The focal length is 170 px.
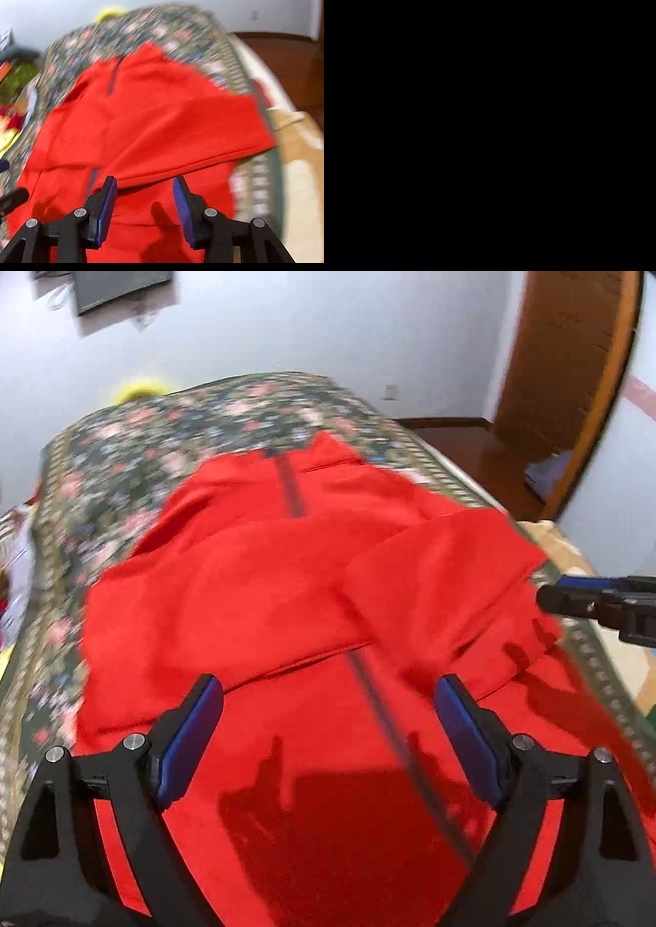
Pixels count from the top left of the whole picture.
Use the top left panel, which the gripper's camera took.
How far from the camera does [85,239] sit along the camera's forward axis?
0.190 ft

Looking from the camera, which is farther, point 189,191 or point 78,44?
point 78,44

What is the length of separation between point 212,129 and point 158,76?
0.501 ft

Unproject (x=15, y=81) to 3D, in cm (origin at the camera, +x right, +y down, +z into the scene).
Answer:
(-134.0, -50.3, 103.1)

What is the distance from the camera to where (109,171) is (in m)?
0.23

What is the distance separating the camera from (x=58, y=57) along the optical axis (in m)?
0.52

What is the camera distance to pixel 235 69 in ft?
1.16

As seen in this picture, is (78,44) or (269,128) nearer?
(269,128)

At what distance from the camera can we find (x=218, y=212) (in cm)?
7.5

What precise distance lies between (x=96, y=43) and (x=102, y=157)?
49.8 centimetres

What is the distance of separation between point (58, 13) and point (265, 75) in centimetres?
156.7

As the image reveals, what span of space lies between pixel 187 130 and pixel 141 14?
0.58 meters

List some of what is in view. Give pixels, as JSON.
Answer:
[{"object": "tan patterned sheet", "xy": [303, 177]}]

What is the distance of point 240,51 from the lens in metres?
0.41

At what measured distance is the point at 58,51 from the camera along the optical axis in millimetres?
527

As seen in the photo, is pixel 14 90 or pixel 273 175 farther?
pixel 14 90

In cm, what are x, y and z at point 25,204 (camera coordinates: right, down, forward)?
(-29.2, 15.7, 24.1)

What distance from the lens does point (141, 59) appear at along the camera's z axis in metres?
0.34
